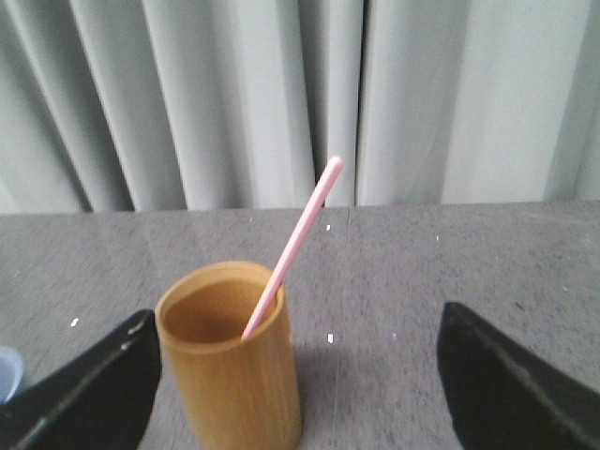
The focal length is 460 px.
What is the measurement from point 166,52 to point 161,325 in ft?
1.235

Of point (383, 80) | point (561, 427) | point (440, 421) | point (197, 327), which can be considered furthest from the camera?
point (383, 80)

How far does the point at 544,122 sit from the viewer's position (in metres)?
0.540

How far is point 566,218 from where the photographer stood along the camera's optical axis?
0.548 meters

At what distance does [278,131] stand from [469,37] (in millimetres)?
245

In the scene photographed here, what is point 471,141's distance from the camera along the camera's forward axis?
0.595m

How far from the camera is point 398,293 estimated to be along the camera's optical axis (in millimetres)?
471

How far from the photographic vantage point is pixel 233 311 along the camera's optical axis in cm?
33.6

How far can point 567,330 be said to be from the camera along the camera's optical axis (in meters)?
0.408

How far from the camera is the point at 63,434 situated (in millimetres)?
69

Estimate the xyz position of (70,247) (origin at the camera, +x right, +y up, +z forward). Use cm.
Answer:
(-29.8, -4.3, 61.2)

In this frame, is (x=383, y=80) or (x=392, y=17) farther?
(x=383, y=80)

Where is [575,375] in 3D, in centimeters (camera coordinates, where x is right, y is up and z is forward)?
(22.0, -12.8, 36.9)

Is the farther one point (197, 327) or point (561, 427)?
point (197, 327)

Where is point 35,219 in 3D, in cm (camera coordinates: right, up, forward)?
(-38.5, -0.8, 68.4)

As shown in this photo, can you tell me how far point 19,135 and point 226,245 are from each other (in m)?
0.324

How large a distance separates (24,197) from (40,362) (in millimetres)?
330

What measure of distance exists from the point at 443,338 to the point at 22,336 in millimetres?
494

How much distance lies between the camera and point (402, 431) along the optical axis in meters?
0.343

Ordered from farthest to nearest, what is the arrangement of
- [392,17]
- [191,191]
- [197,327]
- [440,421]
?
[191,191], [392,17], [440,421], [197,327]

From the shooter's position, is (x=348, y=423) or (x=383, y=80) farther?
(x=383, y=80)

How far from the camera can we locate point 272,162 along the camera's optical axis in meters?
0.614

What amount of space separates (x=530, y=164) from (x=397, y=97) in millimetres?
187
